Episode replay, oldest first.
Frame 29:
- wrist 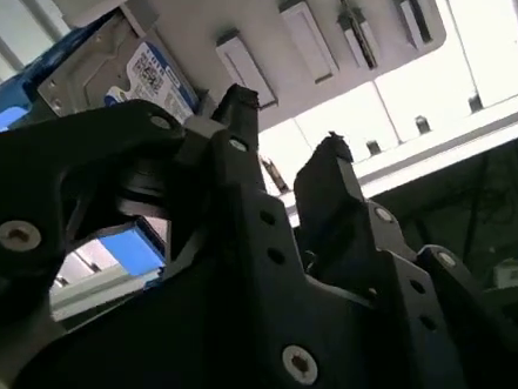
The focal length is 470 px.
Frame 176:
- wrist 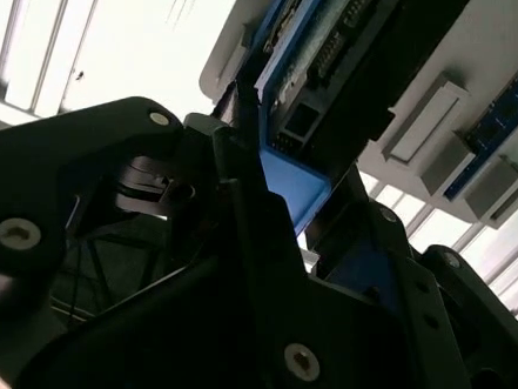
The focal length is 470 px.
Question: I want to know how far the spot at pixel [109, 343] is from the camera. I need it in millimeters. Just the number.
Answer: 64

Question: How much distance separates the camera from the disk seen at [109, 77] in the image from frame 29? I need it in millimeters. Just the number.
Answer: 220

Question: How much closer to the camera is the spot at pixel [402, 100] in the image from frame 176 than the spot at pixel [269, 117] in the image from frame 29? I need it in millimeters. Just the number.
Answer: 73

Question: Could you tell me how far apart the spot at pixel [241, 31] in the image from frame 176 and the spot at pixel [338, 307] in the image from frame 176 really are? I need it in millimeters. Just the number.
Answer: 195

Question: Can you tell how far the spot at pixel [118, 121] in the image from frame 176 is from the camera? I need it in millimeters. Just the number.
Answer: 97

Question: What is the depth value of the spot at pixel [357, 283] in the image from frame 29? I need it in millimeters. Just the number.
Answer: 105

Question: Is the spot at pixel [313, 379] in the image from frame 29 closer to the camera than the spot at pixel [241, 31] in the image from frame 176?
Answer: yes

